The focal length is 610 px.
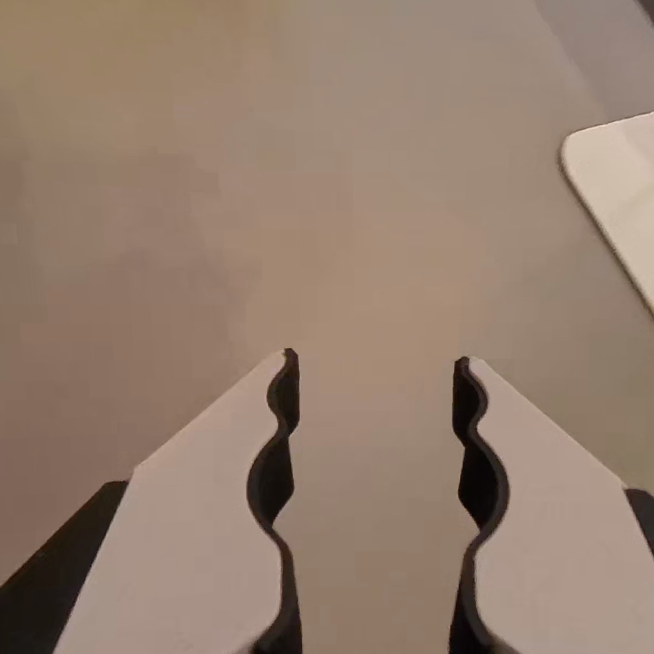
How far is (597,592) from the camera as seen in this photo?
0.069 metres

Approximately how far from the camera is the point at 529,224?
35.9 cm

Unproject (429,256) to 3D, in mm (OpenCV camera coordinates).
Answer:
(58, -32, 327)

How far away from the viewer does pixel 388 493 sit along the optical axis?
0.852 ft

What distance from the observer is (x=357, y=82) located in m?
0.369

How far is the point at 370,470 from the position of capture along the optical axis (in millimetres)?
263

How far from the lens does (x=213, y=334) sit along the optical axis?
10.78 inches

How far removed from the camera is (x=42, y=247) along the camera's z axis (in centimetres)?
27.2

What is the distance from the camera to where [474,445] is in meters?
0.099
